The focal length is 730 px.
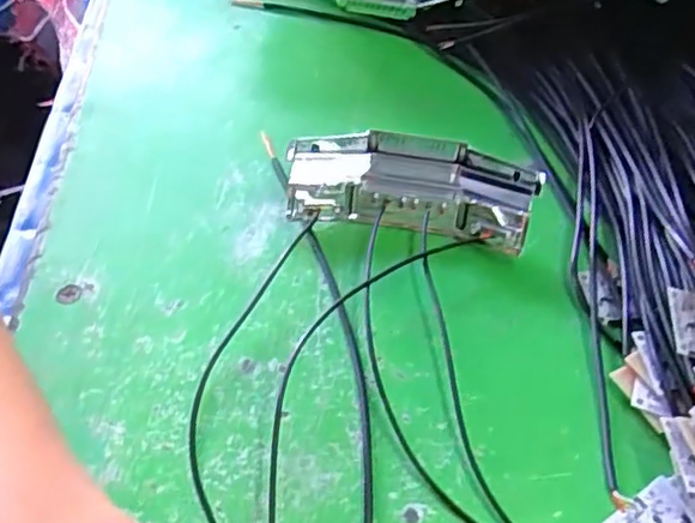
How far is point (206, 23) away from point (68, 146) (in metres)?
0.120

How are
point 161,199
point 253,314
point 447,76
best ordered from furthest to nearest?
point 447,76 > point 161,199 > point 253,314

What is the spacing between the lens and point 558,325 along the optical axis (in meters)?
0.271

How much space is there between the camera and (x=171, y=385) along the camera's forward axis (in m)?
0.257

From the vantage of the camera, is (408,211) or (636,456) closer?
(636,456)

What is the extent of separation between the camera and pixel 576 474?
0.236 m

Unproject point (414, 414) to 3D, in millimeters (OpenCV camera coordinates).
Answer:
(22, 52, 247)

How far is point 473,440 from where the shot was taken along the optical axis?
244 mm

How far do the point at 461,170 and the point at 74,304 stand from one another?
0.161 m

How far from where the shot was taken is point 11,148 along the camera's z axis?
0.912 metres

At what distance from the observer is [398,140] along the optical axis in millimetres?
302

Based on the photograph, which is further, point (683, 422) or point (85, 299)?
point (85, 299)

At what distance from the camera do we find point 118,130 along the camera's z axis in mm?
345

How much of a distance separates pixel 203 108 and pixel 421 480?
212 mm

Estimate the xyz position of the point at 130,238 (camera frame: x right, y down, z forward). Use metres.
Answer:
(-0.090, -0.010, 0.304)

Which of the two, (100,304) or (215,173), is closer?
(100,304)

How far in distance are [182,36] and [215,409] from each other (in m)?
0.238

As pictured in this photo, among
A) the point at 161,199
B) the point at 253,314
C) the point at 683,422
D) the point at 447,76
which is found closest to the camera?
the point at 683,422

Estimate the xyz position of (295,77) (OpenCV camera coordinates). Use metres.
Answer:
(-0.026, -0.093, 0.369)

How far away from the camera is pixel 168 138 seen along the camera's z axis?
0.344m

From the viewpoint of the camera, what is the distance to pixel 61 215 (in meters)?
0.311

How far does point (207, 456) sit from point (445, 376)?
0.282 ft

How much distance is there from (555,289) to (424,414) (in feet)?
0.247
